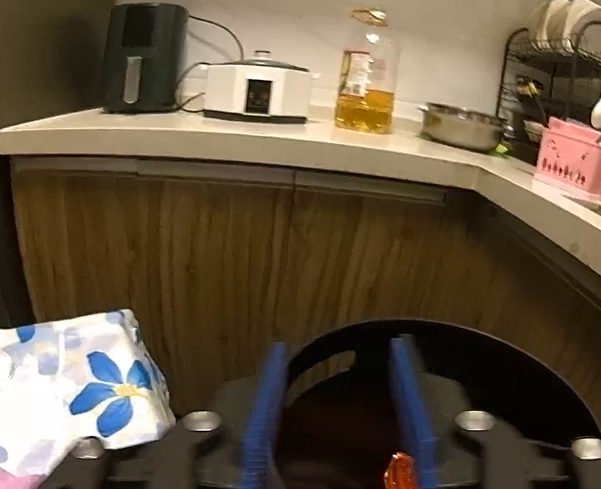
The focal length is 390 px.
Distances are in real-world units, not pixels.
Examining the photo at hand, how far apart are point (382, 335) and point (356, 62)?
82.3 centimetres

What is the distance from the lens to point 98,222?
2.304ft

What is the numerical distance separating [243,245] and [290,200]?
122mm

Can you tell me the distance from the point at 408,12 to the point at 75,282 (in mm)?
1201

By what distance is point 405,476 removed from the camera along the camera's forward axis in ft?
1.122

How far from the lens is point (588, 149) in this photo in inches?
22.26

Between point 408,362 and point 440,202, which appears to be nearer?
point 408,362

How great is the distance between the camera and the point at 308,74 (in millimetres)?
901

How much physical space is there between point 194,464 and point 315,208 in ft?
2.164

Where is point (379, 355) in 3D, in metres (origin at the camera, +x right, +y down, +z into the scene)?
(0.064, 0.091, 0.309)

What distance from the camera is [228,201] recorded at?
0.700m

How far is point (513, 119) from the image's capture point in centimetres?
113.7

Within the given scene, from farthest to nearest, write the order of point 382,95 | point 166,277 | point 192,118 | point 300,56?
1. point 300,56
2. point 382,95
3. point 192,118
4. point 166,277

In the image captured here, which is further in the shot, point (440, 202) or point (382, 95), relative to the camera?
point (382, 95)

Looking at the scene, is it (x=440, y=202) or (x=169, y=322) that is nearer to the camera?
(x=440, y=202)

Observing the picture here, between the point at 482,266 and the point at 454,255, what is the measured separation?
82mm

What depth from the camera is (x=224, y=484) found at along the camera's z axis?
61mm

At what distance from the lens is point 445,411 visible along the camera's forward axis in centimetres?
7.7

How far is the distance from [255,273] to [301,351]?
510mm

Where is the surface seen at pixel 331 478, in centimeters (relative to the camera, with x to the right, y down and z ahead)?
(2.5, 22.7, 33.1)

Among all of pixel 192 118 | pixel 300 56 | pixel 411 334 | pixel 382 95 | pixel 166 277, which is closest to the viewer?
pixel 411 334

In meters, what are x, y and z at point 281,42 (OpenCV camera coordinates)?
(-0.070, -0.612, 1.077)

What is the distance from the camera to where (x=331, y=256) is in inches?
29.52
